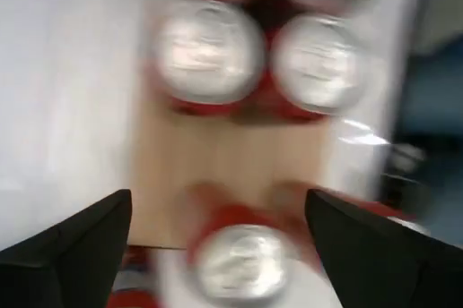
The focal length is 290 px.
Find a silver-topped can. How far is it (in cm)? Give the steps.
Pixel: (209, 50)
Endpoints: (153, 56), (263, 56)
Size in pixels = 263 − 153 = 110 px
Real size ≈ 6.0 cm
Distance from the camera = focal length × real size / size in pixels = 290 × 6.0 / 110 = 15.8 cm
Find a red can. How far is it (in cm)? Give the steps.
Pixel: (313, 85)
Endpoints: (303, 121), (329, 16)
Size in pixels = √((329 − 303)² + (121 − 16)²) = 108 px
Real size ≈ 6.0 cm
Distance from the camera = focal length × real size / size in pixels = 290 × 6.0 / 108 = 16.1 cm
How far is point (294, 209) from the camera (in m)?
0.29
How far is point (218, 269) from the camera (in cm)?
16.4
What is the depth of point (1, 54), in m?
0.29
